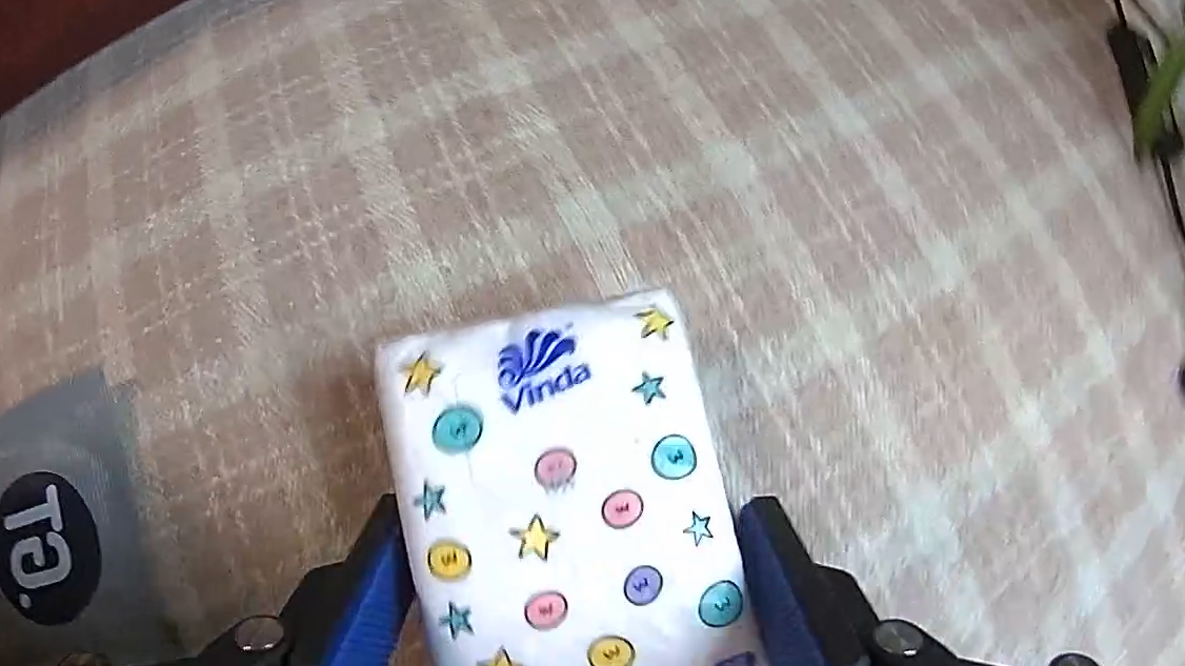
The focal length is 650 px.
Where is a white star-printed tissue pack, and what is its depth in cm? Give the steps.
Position in the image: (564, 509)
Edges: (409, 560), (724, 490)
Size in pixels = √((724 − 409)² + (560 − 490)²) = 323 px
Actual size ≈ 5.2 cm
Depth = focal length × actual size ÷ size in pixels = 650 × 5.2 ÷ 323 = 10.5 cm
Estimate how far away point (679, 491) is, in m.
0.101
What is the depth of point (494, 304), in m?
0.140
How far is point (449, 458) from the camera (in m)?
0.101
